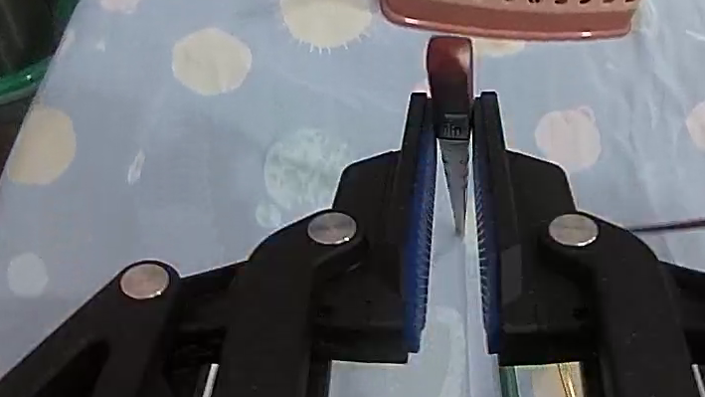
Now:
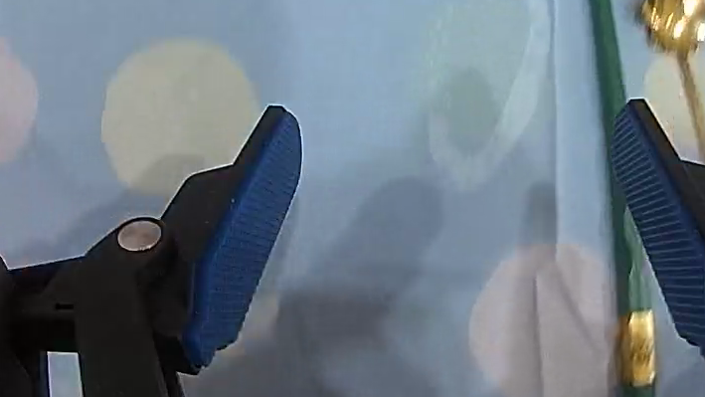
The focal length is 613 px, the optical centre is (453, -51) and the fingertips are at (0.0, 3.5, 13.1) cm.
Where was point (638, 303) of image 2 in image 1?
out of view
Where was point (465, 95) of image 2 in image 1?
[412, 394]
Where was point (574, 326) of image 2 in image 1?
out of view
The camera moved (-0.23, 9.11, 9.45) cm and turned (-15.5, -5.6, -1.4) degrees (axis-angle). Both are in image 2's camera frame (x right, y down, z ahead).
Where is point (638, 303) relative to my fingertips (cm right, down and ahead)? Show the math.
Same point in image 1: out of view, so can't triangulate
Estimated depth ≈ 13.9 cm
Right of the camera ≈ 5.0 cm
Down from the camera ≈ 9.5 cm
From the fingertips = (right, down, depth) - fingertips = (5.0, 9.5, 13.9) - (0.0, 3.5, 13.1) = (5.0, 6.0, 0.8) cm
Would the fingertips close on that exact spot? no
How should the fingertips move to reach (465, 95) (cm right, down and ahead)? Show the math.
Same point in image 1: (412, 394)
Lens distortion: too large to triangulate
Estimated depth ≈ 17.2 cm
Right of the camera = (x - centre x) × depth / focal length = (465 - 453) × 17.2 / 613 = 0.3 cm
Down from the camera = (y - centre y) × depth / focal length = (95 - (-51)) × 17.2 / 613 = 4.1 cm
From the fingertips = (right, down, depth) - fingertips = (0.3, 4.1, 17.2) - (0.0, 3.5, 13.1) = (0.3, 0.6, 4.1) cm
Would the fingertips close on that exact spot? no
